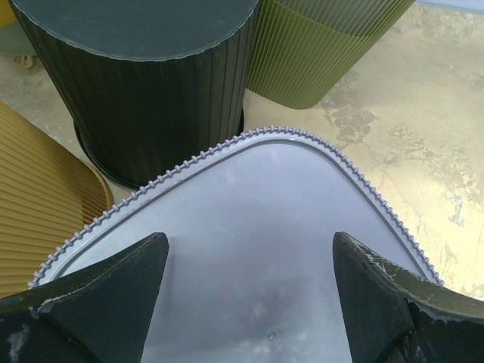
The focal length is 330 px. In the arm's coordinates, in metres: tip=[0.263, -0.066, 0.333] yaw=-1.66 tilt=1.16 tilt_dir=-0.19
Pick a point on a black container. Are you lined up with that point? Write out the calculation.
Black container: at (146, 60)
Where the gripper would land if lowered straight down: (243, 244)
Gap right in the picture ≈ -0.065 m
Gap up in the picture ≈ 0.121 m
Picture right, in the arm's axes = (cos(yaw), sin(yaw)) = (cos(-1.66), sin(-1.66)) = (-0.089, -0.996)
Picture up, in the arm's axes = (-sin(yaw), cos(yaw)) = (0.996, -0.089)
Move = gap right · picture right + gap up · picture up = -0.065 · (-0.089, -0.996) + 0.121 · (0.996, -0.089) = (0.126, 0.054) m
Target = tip + move = (0.263, -0.066) + (0.126, 0.054) = (0.389, -0.012) m
Distance to move = √(0.126² + 0.054²) = 0.137 m
Lined up (within 0.02 m)? 0.137 ≥ 0.02, so no
